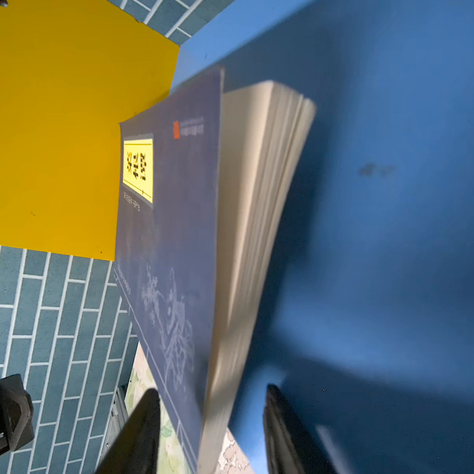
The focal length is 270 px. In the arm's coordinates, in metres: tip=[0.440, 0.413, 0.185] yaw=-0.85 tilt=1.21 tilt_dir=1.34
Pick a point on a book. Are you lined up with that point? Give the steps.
Book: at (213, 147)
Where the gripper would land if lowered straight down: (204, 401)
Error right in the image ≈ 0.040 m
Error up in the image ≈ 0.064 m
Image right, in the arm's axes = (cos(yaw), sin(yaw)) = (cos(-0.85), sin(-0.85)) = (0.660, -0.751)
Image up, in the arm's axes = (-sin(yaw), cos(yaw)) = (0.751, 0.660)
Move = error right × image right + error up × image up = 0.040 × (0.660, -0.751) + 0.064 × (0.751, 0.660) = (0.074, 0.012) m
Target = tip + move = (0.440, 0.413) + (0.074, 0.012) = (0.514, 0.425) m
Distance to move = √(0.074² + 0.012²) = 0.075 m
Lined up (within 0.02 m)? 0.075 ≥ 0.02, so no
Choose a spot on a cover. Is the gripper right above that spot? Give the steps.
Cover: at (165, 252)
Where the gripper would land if lowered straight down: (204, 401)
Error right in the image ≈ -0.018 m
Error up in the image ≈ 0.057 m
Image right, in the arm's axes = (cos(yaw), sin(yaw)) = (cos(-0.85), sin(-0.85)) = (0.660, -0.751)
Image up, in the arm's axes = (-sin(yaw), cos(yaw)) = (0.751, 0.660)
Move = error right × image right + error up × image up = -0.018 × (0.660, -0.751) + 0.057 × (0.751, 0.660) = (0.031, 0.051) m
Target = tip + move = (0.440, 0.413) + (0.031, 0.051) = (0.471, 0.464) m
Distance to move = √(0.031² + 0.051²) = 0.060 m
Lined up (within 0.02 m)? 0.060 ≥ 0.02, so no
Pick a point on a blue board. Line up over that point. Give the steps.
Blue board: at (415, 344)
Where the gripper would land if lowered straight down: (204, 401)
Error right in the image ≈ 0.059 m
Error up in the image ≈ 0.015 m
Image right, in the arm's axes = (cos(yaw), sin(yaw)) = (cos(-0.85), sin(-0.85)) = (0.660, -0.751)
Image up, in the arm's axes = (-sin(yaw), cos(yaw)) = (0.751, 0.660)
Move = error right × image right + error up × image up = 0.059 × (0.660, -0.751) + 0.015 × (0.751, 0.660) = (0.050, -0.034) m
Target = tip + move = (0.440, 0.413) + (0.050, -0.034) = (0.490, 0.379) m
Distance to move = √(0.050² + (-0.034)²) = 0.060 m
Lined up before the move (within 0.02 m)? 0.060 ≥ 0.02, so no
